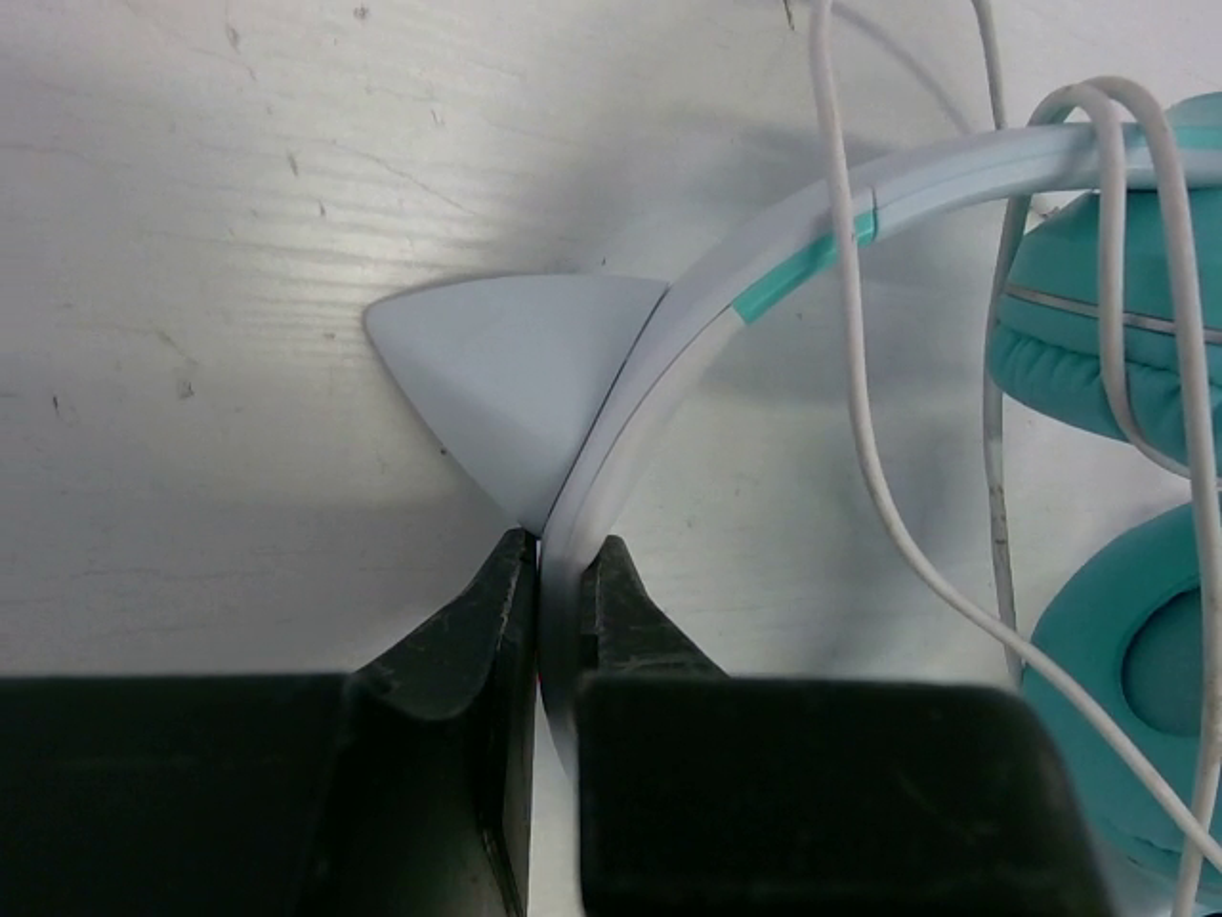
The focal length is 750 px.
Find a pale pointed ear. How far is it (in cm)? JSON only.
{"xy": [506, 363], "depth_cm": 13.1}
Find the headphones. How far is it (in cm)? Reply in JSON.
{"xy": [1104, 310], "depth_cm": 11.4}
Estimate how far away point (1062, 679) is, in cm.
16.5
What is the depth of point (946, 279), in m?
0.204
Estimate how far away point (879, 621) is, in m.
0.226
